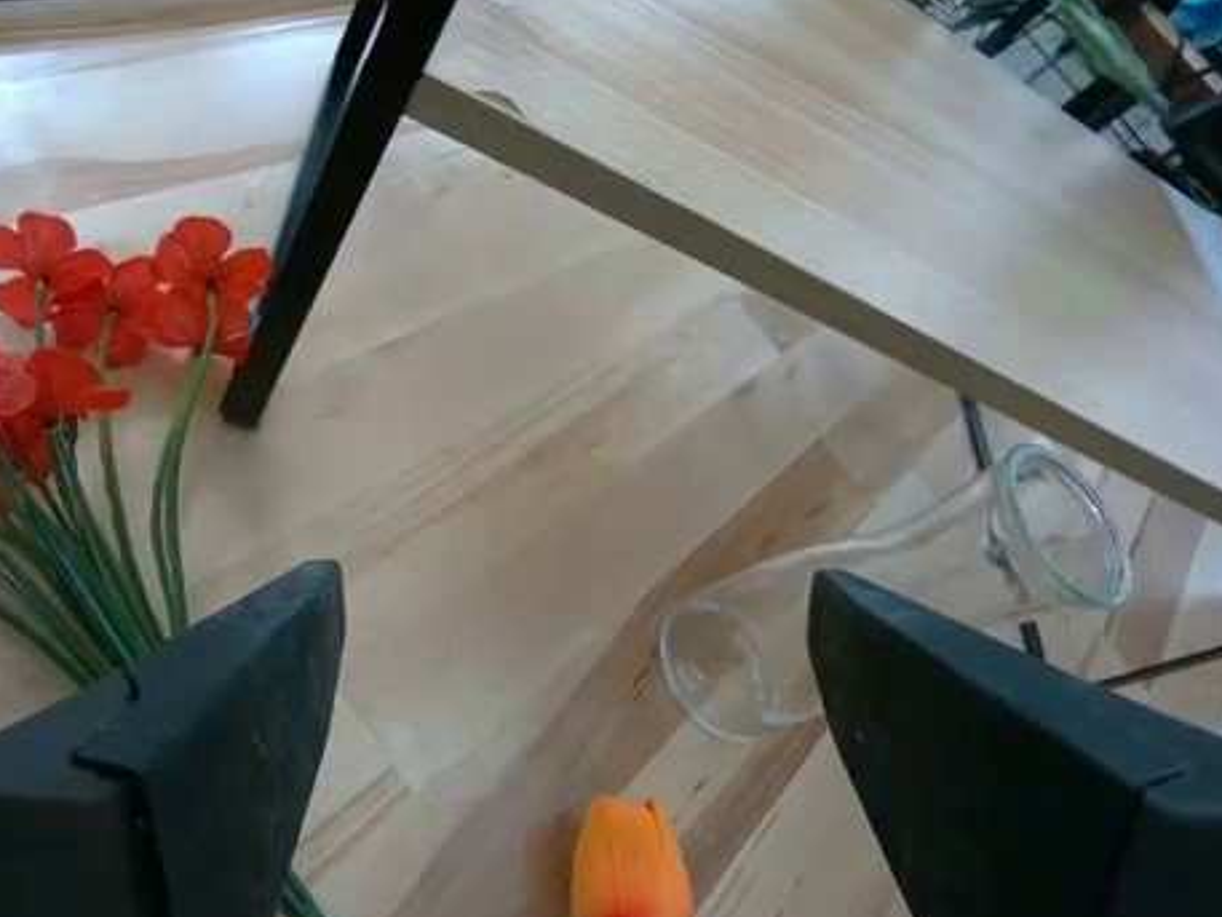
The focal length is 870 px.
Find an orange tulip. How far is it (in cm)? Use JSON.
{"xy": [627, 840], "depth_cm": 25.4}
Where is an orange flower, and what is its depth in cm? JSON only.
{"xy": [38, 252], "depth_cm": 26.0}
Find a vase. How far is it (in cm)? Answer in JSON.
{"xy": [1006, 557], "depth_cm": 23.9}
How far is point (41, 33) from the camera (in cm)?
32.4
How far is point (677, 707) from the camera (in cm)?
31.9
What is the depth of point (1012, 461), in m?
0.238
